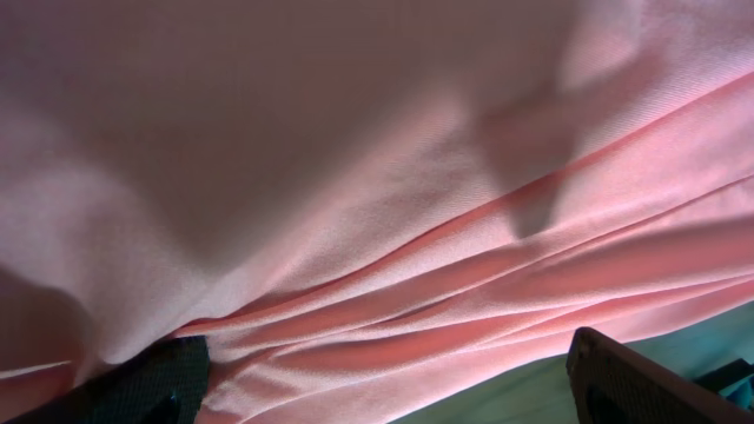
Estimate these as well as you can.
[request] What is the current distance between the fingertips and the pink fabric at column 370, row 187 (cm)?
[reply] 4.0 cm
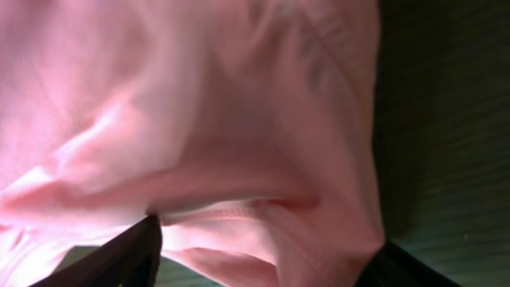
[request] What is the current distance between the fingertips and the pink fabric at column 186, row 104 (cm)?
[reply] 5.5 cm
